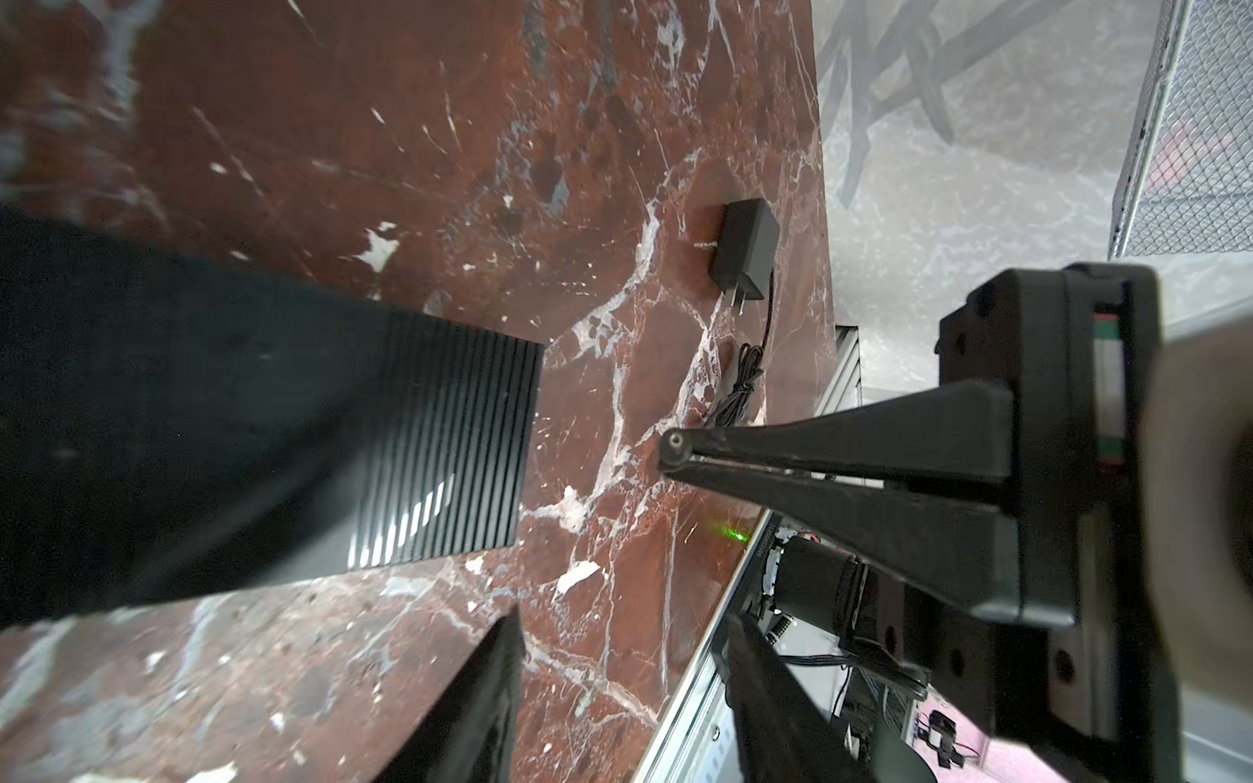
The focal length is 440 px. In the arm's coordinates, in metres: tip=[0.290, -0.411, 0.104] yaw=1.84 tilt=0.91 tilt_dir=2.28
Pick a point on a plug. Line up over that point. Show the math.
Plug: pixel (741, 267)
Spot straight below the gripper: (460, 550)
Gap right in the image ≈ 0.186 m
Gap up in the image ≈ 0.098 m
Image right, in the arm's axes = (cos(yaw), sin(yaw)) = (cos(1.84), sin(1.84)) = (-0.266, 0.964)
Image up, in the arm's axes = (-sin(yaw), cos(yaw)) = (-0.964, -0.266)
Move = gap right · image right + gap up · image up = 0.186 · (-0.266, 0.964) + 0.098 · (-0.964, -0.266) = (-0.144, 0.153) m
Target = tip + move = (0.290, -0.411) + (-0.144, 0.153) = (0.146, -0.258) m
Length of the move = √((-0.144)² + 0.153²) = 0.210 m
Already lined up (within 0.02 m)? 0.210 ≥ 0.02, so no
